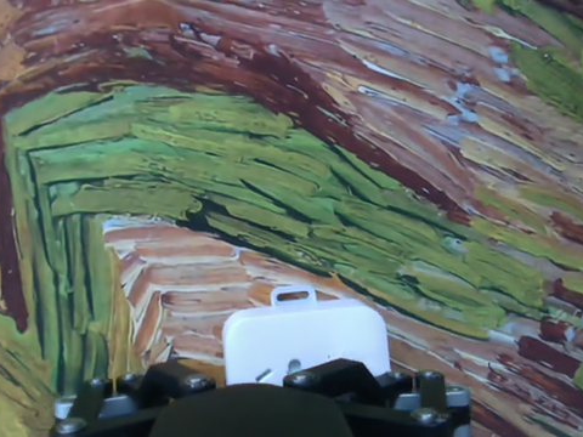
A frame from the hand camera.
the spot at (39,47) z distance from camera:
248 mm.
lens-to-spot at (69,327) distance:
250 mm.
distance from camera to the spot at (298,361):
242 mm.
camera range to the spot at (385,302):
274 mm.
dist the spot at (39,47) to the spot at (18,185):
64 mm.
